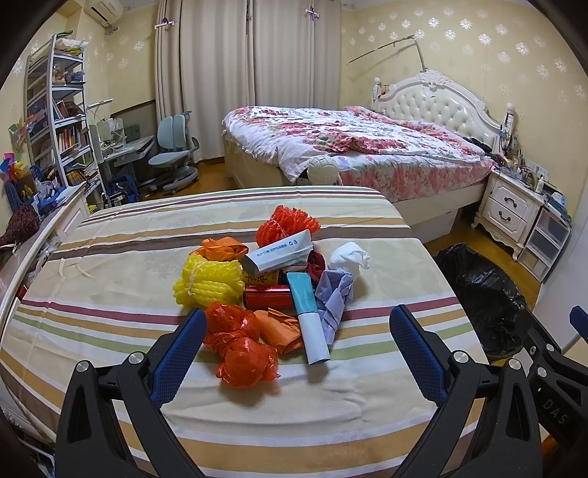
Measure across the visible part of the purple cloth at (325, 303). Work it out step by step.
True span ≈ 2.8 cm
Endpoints: (315, 300), (343, 310)
Apparent span = sqrt((343 - 315)^2 + (310 - 300)^2) = 30 px
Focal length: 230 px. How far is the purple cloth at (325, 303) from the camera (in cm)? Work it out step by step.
Distance = focal length * true span / apparent span = 230 * 2.8 / 30 = 21.5 cm
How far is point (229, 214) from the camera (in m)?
0.375
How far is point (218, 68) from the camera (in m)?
1.932
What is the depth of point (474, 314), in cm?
37.5
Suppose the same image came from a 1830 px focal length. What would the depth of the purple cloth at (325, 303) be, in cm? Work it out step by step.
Distance = focal length * true span / apparent span = 1830 * 2.8 / 30 = 170.8 cm
